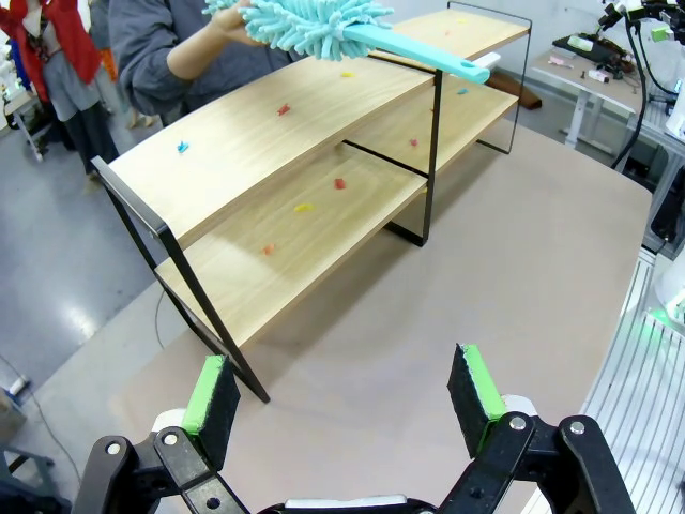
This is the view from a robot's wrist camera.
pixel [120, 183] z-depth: 33.8 cm
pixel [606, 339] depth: 56.0 cm
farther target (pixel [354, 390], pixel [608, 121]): pixel [608, 121]
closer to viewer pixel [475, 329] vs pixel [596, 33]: pixel [475, 329]
